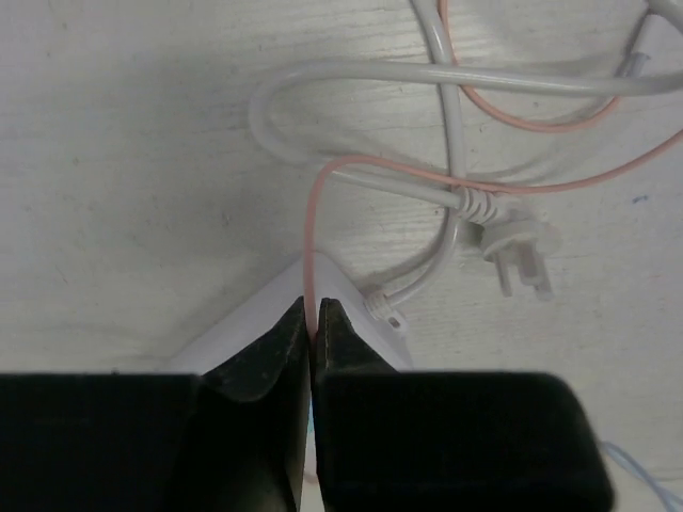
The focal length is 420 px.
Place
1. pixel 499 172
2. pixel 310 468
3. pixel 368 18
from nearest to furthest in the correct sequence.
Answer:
1. pixel 310 468
2. pixel 368 18
3. pixel 499 172

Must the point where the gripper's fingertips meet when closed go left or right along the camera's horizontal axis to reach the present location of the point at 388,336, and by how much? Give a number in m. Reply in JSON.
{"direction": "right", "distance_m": 0.032}

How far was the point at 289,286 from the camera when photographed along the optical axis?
0.200 m

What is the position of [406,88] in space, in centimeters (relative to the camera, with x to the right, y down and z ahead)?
(3.0, -7.2, 17.4)

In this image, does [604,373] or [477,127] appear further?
[604,373]

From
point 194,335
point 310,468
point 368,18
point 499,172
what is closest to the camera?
point 310,468

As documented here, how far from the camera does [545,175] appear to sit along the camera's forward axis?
19.1 cm

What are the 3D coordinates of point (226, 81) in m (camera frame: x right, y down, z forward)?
(-0.044, -0.074, 0.172)

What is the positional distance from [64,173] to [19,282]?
0.211ft

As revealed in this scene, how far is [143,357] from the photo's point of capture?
224 millimetres

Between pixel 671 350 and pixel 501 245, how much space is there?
0.449 feet

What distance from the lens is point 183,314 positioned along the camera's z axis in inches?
8.43

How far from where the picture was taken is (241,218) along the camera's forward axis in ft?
0.639

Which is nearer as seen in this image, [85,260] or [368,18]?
[368,18]

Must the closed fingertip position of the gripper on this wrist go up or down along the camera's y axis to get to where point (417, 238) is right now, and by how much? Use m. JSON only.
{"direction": "up", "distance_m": 0.027}

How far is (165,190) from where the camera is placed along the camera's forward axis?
0.189 metres

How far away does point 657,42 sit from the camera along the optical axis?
170mm

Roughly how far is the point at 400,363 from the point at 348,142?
0.348ft

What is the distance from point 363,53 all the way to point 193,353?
0.522ft

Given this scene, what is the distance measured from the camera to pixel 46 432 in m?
0.032

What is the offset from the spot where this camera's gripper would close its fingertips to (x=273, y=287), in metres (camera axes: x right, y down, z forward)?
(-0.024, -0.003, 0.055)

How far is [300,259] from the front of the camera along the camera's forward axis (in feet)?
0.666

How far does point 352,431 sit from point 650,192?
224 millimetres

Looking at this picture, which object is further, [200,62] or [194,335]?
[194,335]

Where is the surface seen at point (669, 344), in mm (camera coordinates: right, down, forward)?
(186, 46, 229)

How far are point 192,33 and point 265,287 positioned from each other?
0.374 ft

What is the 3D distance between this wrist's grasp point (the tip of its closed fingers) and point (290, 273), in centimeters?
5.6
